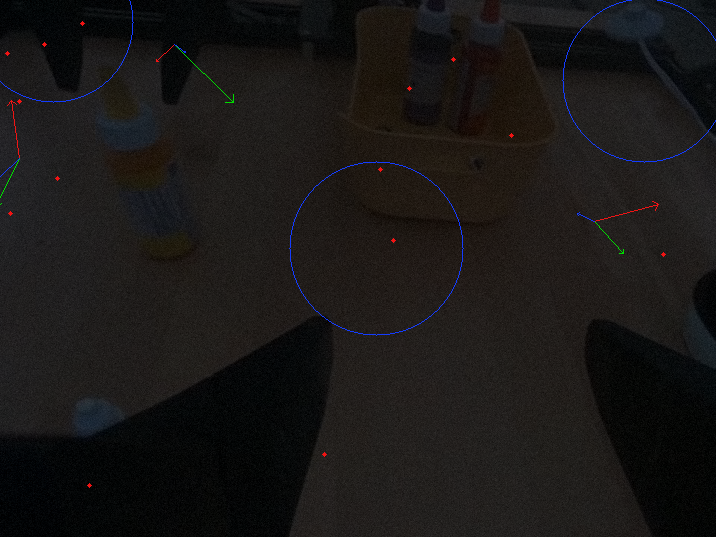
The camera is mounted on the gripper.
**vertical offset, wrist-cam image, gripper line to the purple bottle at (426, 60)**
The up/down move of the end effector in its own frame that lines it up with the purple bottle at (426, 60) is 7.3 centimeters up.

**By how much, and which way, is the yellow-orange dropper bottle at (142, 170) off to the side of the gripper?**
The lateral offset of the yellow-orange dropper bottle at (142, 170) from the gripper fingertips is 15.7 centimeters left.

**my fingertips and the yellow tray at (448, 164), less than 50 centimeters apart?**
Yes.

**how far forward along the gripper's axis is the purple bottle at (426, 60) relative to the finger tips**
Ignoring sideways offset, the purple bottle at (426, 60) is ahead of the fingertips along the gripper's axis by 31.3 centimeters.

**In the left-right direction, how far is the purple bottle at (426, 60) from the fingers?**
Measured sideways from the fingers, the position of the purple bottle at (426, 60) is 0.3 centimeters left.

